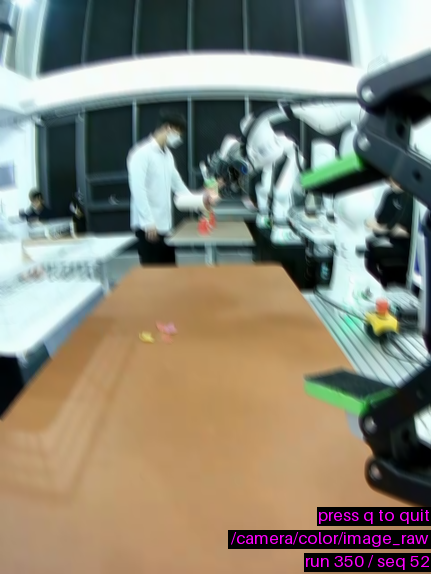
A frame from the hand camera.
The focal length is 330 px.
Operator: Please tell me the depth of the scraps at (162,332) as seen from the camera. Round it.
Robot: 28 inches
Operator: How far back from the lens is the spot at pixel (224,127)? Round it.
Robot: 155 inches
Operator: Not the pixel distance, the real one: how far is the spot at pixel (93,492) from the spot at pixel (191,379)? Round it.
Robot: 11 inches
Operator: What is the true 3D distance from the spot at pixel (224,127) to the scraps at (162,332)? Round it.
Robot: 154 inches
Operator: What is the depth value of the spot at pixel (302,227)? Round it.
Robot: 93 inches
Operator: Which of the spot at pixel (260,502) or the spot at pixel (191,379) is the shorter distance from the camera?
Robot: The spot at pixel (260,502)
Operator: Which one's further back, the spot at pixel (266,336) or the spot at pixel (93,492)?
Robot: The spot at pixel (266,336)
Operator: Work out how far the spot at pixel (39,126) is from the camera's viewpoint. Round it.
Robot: 152 inches
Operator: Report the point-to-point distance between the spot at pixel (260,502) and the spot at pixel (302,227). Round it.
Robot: 89 inches
